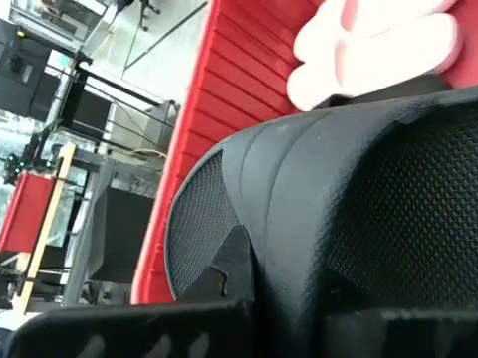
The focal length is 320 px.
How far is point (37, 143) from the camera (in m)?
2.626
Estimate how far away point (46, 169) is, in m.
2.538
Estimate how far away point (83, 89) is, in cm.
264.2
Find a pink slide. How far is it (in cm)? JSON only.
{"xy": [360, 66], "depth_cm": 46.5}
